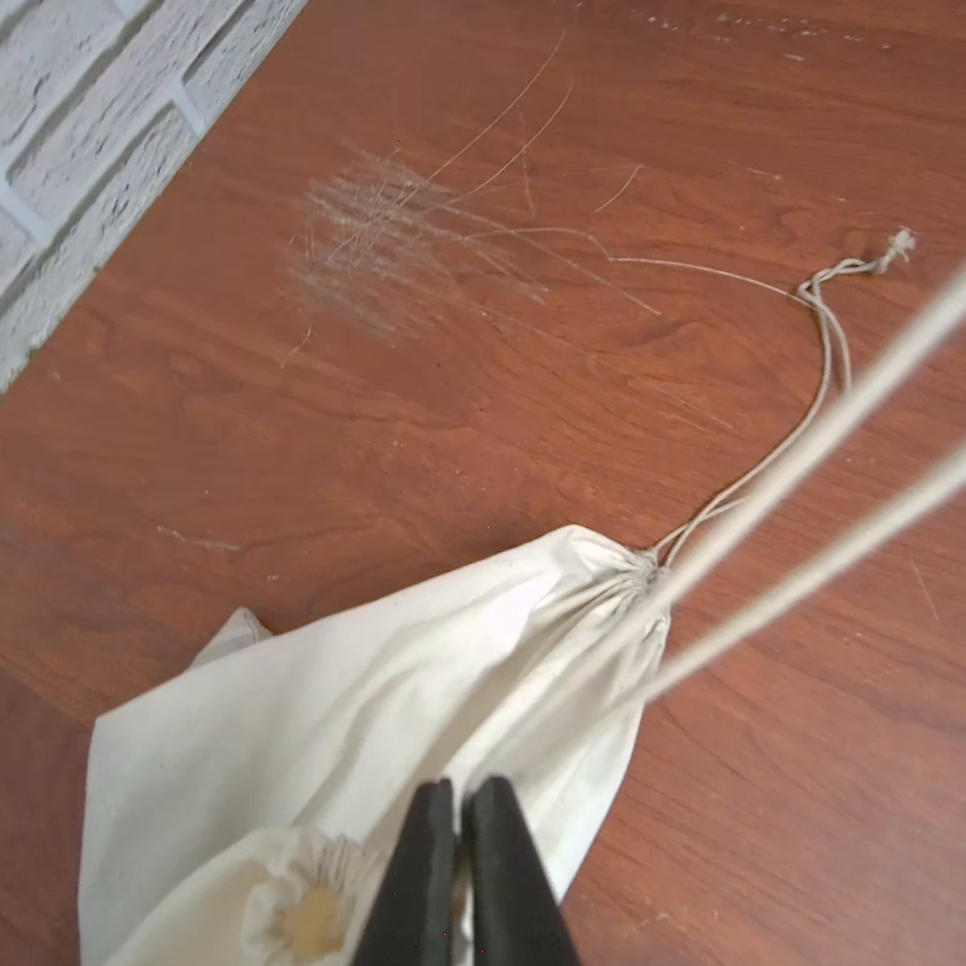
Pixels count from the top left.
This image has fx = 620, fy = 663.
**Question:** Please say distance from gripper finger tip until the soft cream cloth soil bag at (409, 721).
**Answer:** 15 cm

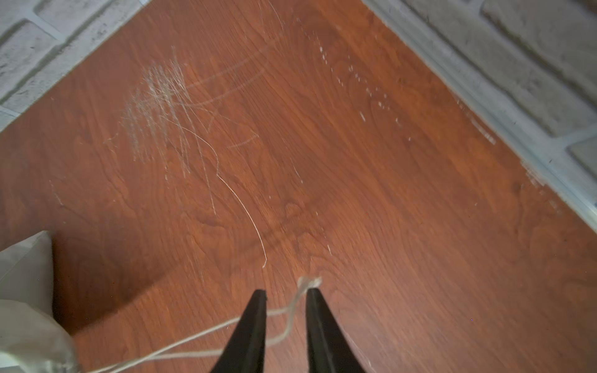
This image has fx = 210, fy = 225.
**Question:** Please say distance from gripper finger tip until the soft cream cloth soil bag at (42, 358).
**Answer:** 28 cm

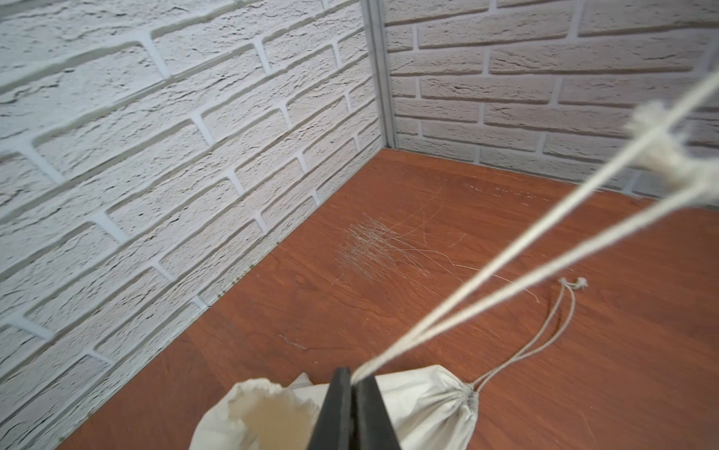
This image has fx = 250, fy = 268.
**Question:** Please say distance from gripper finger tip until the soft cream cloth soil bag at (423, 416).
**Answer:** 20 cm

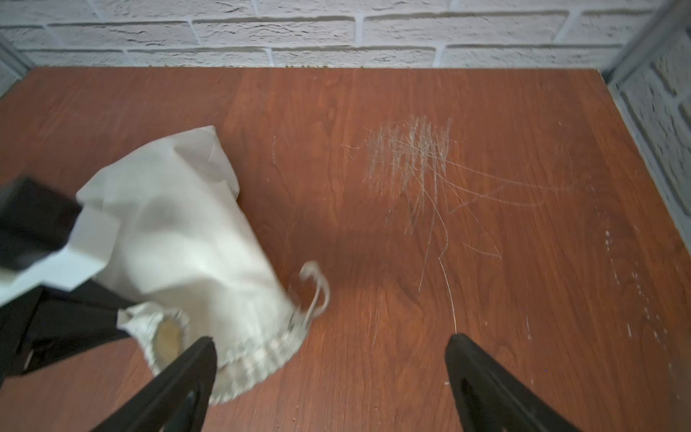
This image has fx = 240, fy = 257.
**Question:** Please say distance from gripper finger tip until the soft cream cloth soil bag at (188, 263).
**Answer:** 19 cm

